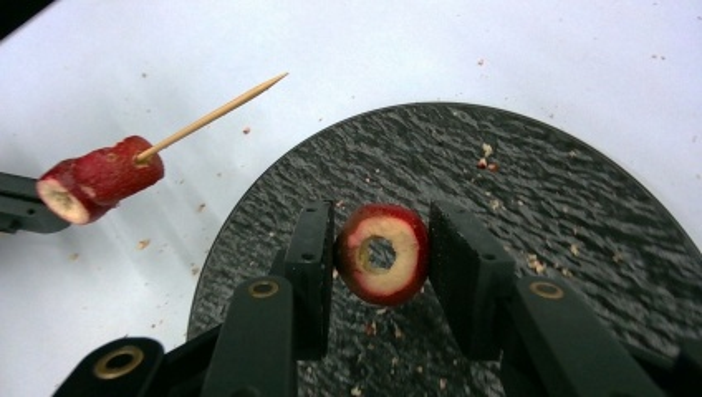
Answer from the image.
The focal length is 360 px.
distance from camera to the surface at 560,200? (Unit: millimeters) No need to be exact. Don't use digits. one hundred fifty-three millimetres
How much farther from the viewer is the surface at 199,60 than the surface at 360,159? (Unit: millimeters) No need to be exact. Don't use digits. seventy-seven millimetres
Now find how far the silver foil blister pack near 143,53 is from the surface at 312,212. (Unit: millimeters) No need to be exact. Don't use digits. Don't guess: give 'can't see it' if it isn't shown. can't see it
